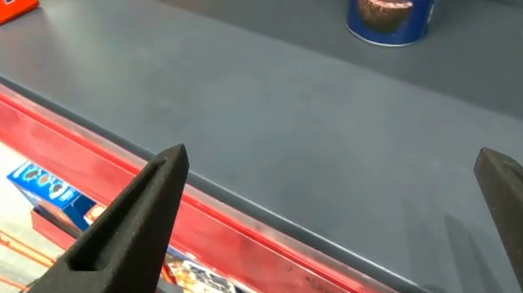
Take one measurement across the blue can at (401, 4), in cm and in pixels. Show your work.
Actual size: about 17.1 cm
Edges: (350, 4), (433, 4)
Size in pixels = 433 - 350 = 83 px
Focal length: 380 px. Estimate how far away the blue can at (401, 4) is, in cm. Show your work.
Distance from the camera = focal length * actual size / size in pixels = 380 * 17.1 / 83 = 78.3 cm
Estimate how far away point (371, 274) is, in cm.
45.8
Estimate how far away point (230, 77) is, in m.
0.743
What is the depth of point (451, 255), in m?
0.487
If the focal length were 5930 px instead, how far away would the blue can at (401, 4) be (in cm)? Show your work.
Distance from the camera = focal length * actual size / size in pixels = 5930 * 17.1 / 83 = 1221.7 cm
